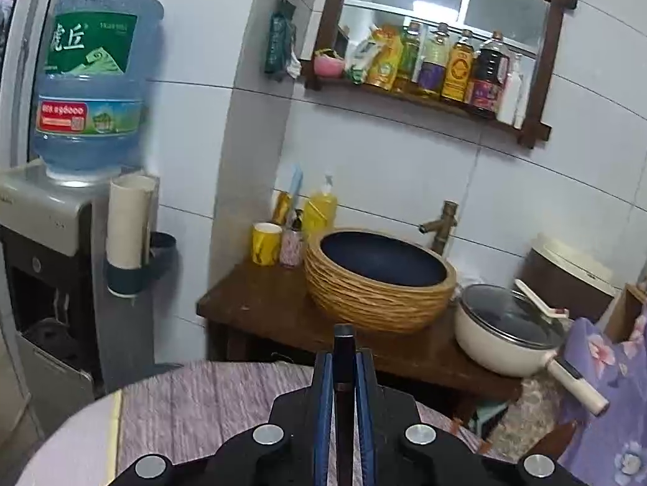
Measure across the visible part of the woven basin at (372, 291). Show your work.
Actual size: about 34.5 cm
Edge pixels: (306, 256), (445, 306)
Size in pixels = sqrt((445 - 306)^2 + (306 - 256)^2) = 148 px
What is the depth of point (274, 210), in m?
1.237
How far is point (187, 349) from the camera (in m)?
0.989
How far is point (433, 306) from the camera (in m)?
0.852
